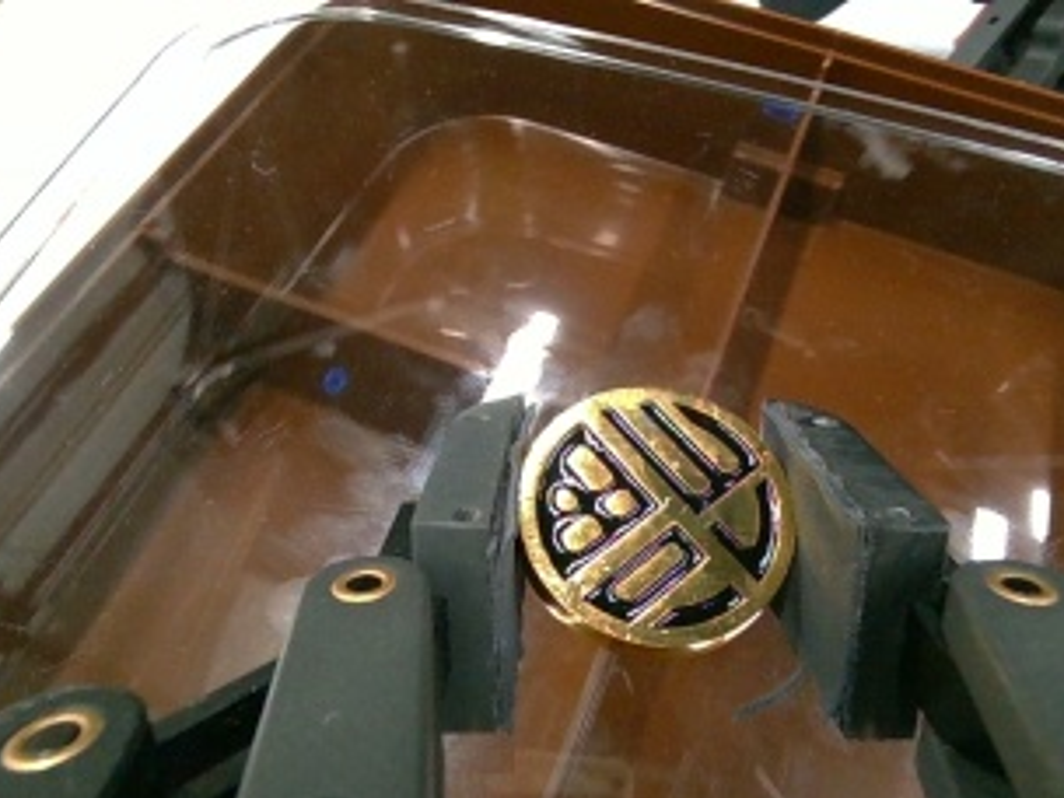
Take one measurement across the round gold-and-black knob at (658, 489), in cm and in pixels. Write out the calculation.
Real span ≈ 3.1 cm
Edge pixels: (658, 390), (658, 645)
Span in the image = 645 - 390 = 255 px
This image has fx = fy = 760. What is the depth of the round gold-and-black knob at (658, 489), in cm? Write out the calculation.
Depth = focal length · real span / span in the image = 760 · 3.1 / 255 = 9.2 cm
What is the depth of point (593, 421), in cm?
9.3
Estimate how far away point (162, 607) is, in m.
0.18
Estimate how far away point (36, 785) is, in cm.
5.2
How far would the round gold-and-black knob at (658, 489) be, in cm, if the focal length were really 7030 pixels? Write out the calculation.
Depth = focal length · real span / span in the image = 7030 · 3.1 / 255 = 85.5 cm
